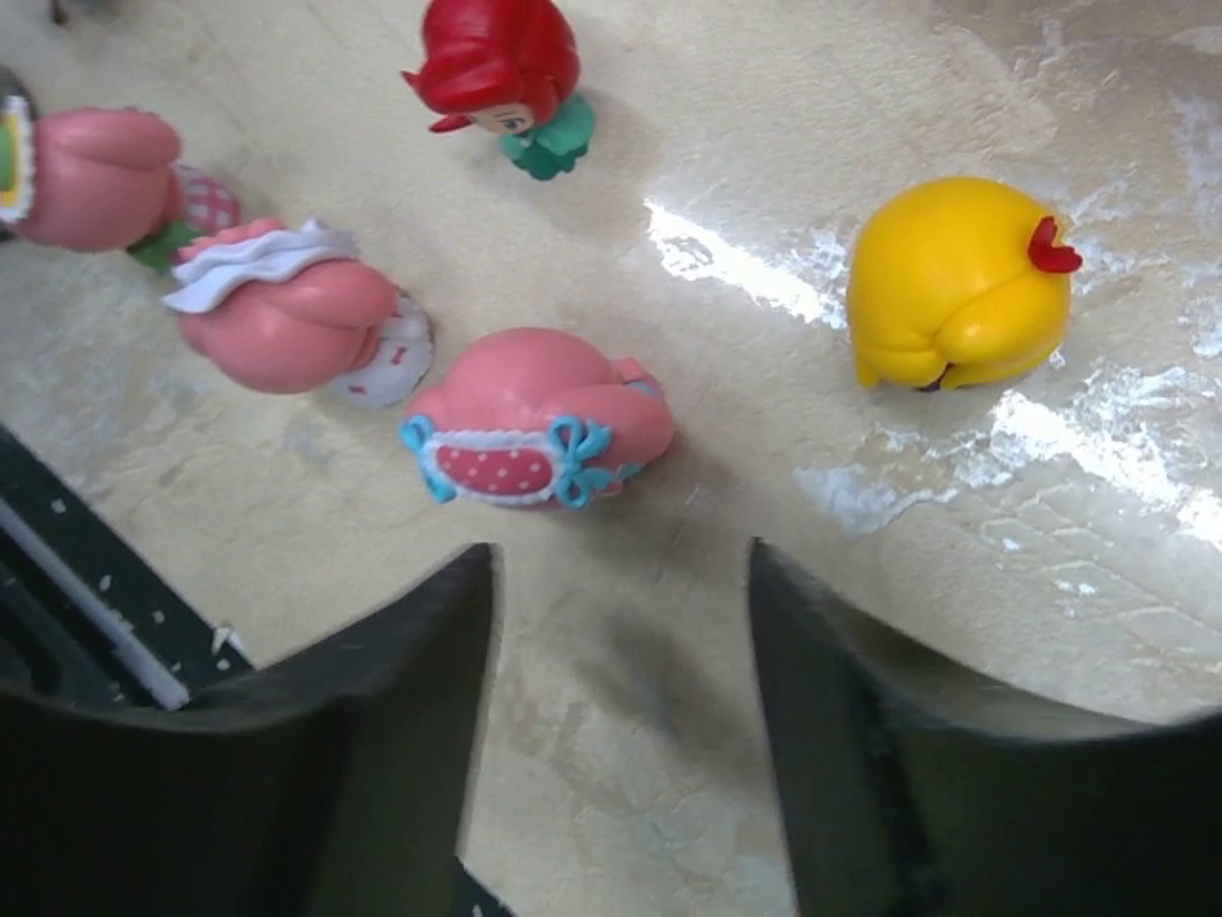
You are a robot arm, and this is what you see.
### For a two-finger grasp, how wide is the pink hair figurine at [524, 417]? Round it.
~4 cm

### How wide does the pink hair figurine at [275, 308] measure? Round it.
~4 cm

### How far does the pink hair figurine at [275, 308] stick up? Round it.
~6 cm

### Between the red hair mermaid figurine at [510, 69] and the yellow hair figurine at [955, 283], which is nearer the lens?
The yellow hair figurine

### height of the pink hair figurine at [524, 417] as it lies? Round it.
~6 cm

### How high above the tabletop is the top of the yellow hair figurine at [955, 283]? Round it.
~5 cm

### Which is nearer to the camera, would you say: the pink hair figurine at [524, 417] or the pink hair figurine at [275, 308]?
The pink hair figurine at [524, 417]

